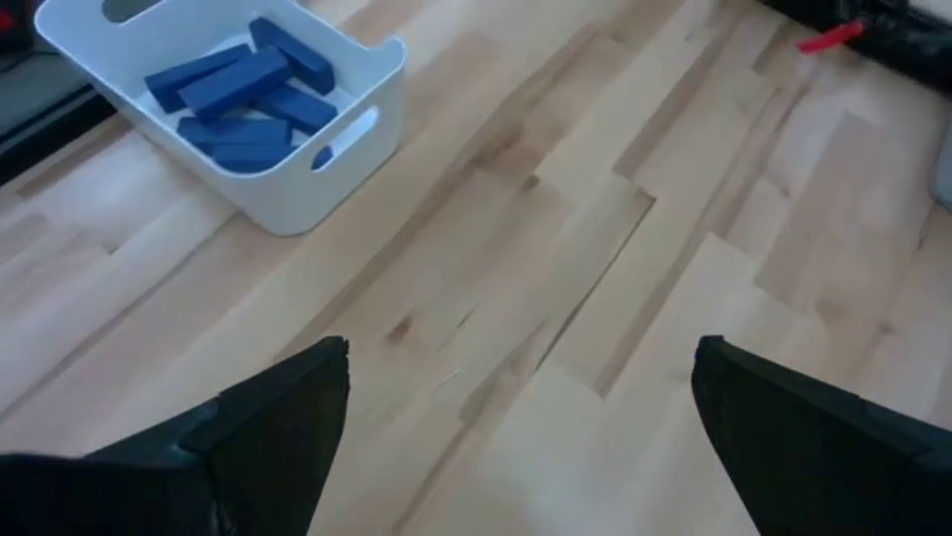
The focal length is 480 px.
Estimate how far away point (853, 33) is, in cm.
44.6
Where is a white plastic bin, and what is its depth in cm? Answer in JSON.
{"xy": [183, 29], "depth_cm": 35.4}
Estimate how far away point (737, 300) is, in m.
0.334
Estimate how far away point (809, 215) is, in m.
0.370
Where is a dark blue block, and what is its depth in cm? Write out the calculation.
Pixel: (226, 90)
Edge pixels: (190, 108), (286, 60)
Apparent span = √((286 - 190)² + (108 - 60)²) = 107 px
Physical span ≈ 7.3 cm
Distance = focal length × physical span / apparent span = 480 × 7.3 / 107 = 32.7 cm
